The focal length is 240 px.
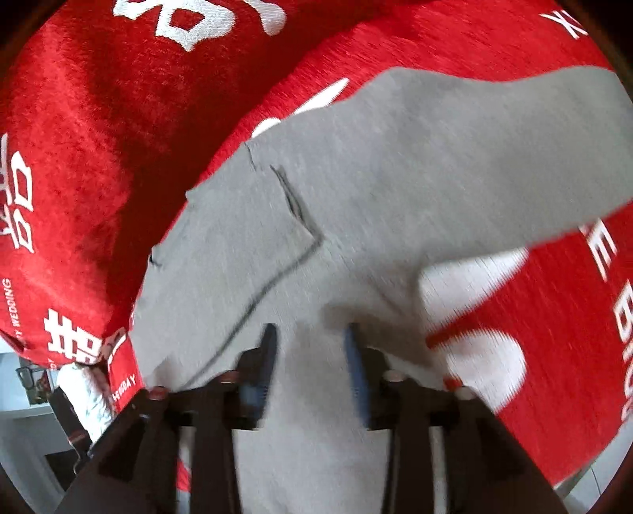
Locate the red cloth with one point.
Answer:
[99, 138]

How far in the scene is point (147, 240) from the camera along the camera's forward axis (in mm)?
348

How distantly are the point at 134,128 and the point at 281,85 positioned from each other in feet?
0.572

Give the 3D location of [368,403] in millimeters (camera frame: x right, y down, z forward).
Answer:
(19, 45, 71)

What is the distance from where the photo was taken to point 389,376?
0.264ft

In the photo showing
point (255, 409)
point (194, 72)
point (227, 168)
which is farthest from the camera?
point (227, 168)

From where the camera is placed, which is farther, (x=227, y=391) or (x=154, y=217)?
(x=154, y=217)

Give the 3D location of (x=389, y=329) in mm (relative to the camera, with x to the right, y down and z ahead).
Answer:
(47, 37, 139)

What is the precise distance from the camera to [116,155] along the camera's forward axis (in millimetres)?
190

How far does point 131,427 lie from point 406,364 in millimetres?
139

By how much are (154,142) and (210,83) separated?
0.309 feet

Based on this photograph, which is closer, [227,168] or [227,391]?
[227,391]

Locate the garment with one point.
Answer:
[396,190]

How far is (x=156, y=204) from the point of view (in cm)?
30.0

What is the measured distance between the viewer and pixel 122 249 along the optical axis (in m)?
0.324

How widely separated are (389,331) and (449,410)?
0.250ft

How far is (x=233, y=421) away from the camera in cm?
6.8

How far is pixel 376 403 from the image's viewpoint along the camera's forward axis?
70 mm

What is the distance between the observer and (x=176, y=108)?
19.4 centimetres
